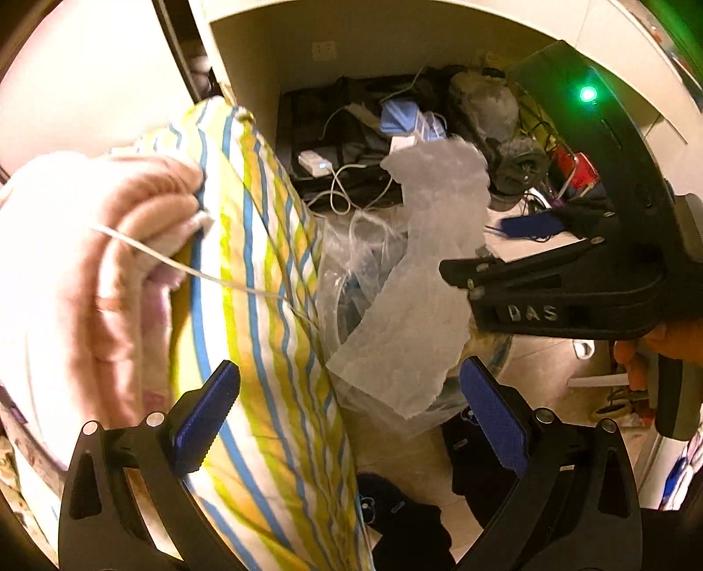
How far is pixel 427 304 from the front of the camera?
285 millimetres

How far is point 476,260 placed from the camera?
0.138 meters

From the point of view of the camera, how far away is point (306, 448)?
262 millimetres

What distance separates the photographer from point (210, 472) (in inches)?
6.25

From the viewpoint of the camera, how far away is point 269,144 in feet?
1.952

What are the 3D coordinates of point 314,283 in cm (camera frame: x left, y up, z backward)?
(5.2, 0.2, -40.5)

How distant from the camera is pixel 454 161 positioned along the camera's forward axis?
11.39 inches

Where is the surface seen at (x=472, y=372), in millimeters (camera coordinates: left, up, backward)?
(-50, -35, -98)

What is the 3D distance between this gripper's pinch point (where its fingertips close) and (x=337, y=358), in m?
0.175

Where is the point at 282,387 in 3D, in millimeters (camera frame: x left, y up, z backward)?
(67, -103, -254)

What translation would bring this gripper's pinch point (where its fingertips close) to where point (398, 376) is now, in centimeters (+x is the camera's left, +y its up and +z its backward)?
(-4.9, -5.5, -12.2)

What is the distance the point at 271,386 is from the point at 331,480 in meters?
0.217

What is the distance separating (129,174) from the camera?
0.424 feet

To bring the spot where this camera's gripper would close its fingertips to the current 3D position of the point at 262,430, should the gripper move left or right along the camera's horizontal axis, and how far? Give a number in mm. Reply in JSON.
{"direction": "left", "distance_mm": 77}

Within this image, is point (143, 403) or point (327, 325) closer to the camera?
point (143, 403)

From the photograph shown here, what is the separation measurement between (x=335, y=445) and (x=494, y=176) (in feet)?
2.407

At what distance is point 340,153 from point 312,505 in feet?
2.312

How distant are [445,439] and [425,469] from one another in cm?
8.8

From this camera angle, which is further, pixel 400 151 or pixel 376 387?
pixel 400 151

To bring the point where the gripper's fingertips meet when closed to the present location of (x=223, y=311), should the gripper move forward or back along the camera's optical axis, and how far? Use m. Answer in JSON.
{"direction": "forward", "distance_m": 0.082}

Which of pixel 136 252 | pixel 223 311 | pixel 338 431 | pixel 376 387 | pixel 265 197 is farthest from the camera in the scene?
pixel 338 431

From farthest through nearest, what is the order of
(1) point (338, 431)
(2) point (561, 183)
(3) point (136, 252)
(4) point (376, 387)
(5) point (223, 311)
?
(2) point (561, 183) > (1) point (338, 431) > (4) point (376, 387) > (5) point (223, 311) > (3) point (136, 252)

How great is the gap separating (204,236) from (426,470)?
2.132ft

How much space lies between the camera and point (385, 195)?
2.272ft

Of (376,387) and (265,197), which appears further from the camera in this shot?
(265,197)

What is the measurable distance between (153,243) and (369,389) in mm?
231

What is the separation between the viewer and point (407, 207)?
0.359 metres
